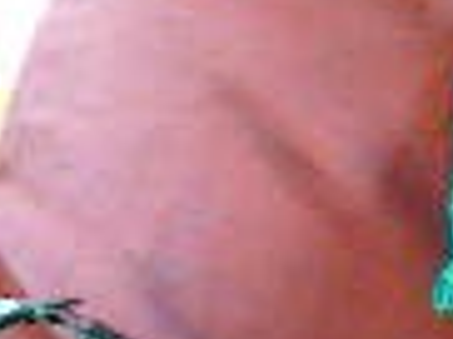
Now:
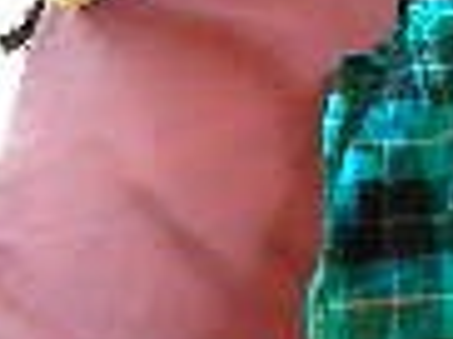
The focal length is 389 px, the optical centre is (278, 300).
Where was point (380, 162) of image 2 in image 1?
out of view
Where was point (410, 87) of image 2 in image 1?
out of view
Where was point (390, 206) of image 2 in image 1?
out of view
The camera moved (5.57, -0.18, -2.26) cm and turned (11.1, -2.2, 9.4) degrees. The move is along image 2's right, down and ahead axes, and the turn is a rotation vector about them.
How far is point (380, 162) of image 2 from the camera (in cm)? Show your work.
In image 1: out of view, so can't triangulate
Depth ≈ 17.6 cm
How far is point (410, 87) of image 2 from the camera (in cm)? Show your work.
In image 1: out of view, so can't triangulate
Depth ≈ 17.6 cm
